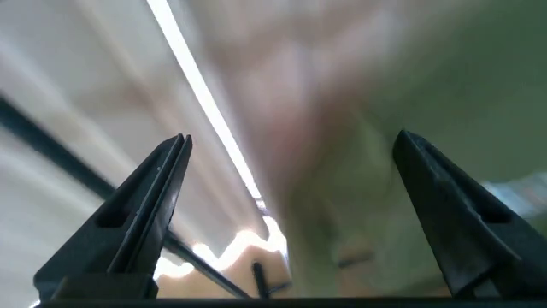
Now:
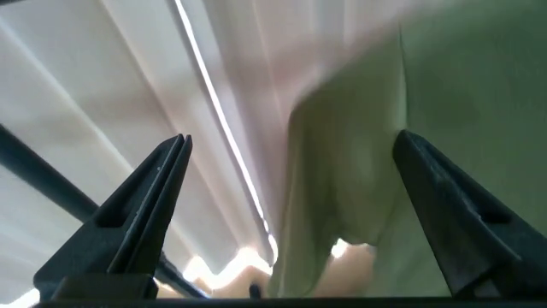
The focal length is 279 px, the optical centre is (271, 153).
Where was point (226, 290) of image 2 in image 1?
[230, 271]
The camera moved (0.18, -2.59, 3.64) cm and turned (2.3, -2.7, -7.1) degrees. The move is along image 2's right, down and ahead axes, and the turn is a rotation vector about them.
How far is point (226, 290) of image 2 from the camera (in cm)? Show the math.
Match in image 1: (230, 271)
Lens distortion: small
Without the rotation = (230, 271) rotated by (-2.3, 2.7, 7.1) degrees = (228, 278)
Parallax in y = 278 - 290 = -12 px
Pixels from centre = 278 - 153 = 125 px
Depth = (focal length * move down - pixels from centre * move ahead) / parallax = (279 * (-2.59) - 125 * 3.64) / (-12) = (-722.61 - 455) / (-12) = -1177.61 / (-12) = 98.1 cm
